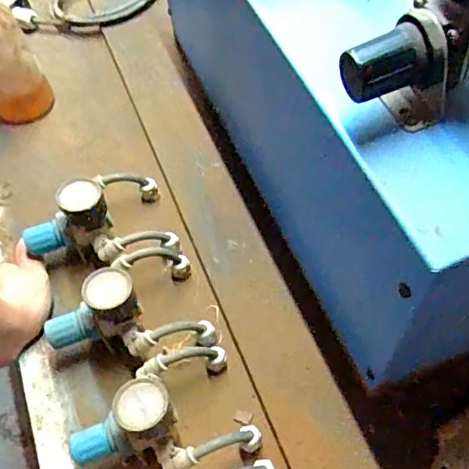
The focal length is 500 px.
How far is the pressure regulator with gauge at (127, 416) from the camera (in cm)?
39.7
